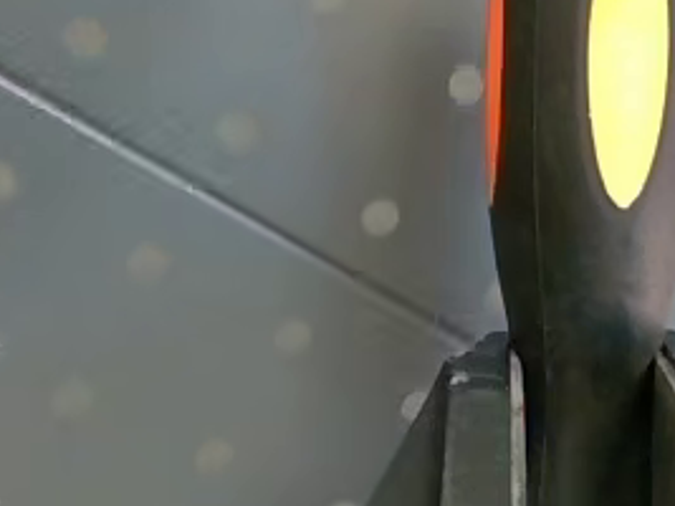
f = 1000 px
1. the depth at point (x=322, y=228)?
15.9cm
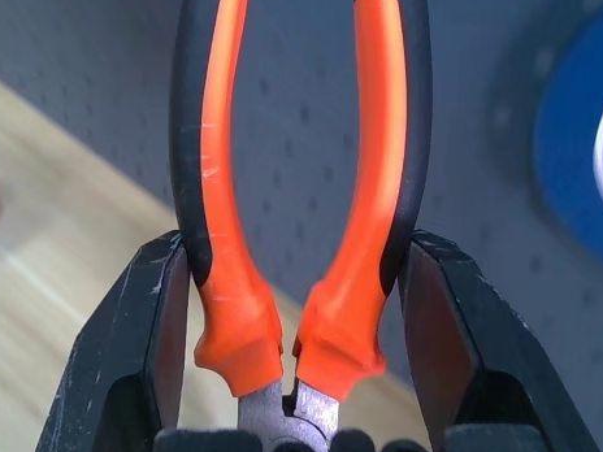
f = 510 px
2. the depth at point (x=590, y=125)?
17.7cm
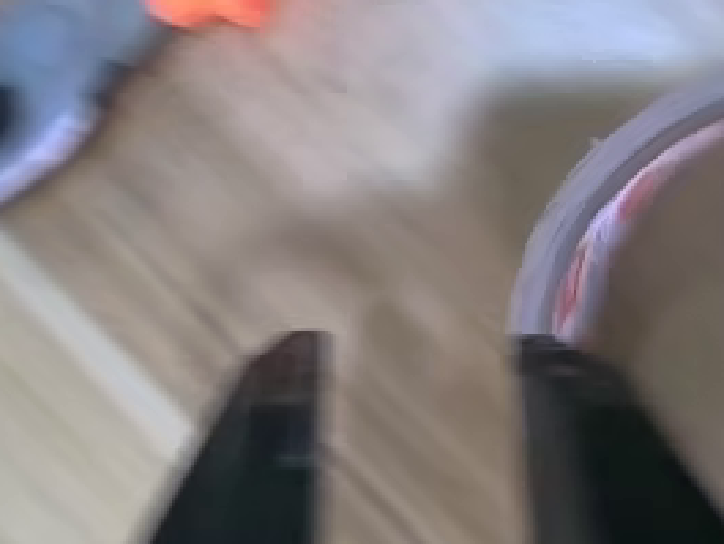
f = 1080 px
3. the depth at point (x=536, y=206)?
17.7cm
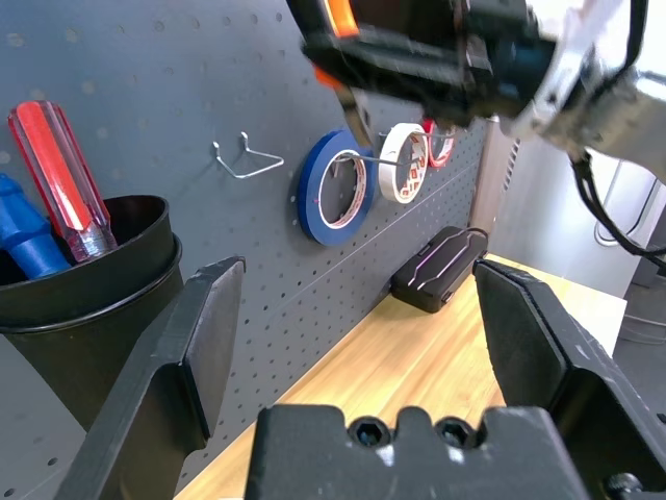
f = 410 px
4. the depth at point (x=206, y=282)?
10.2cm
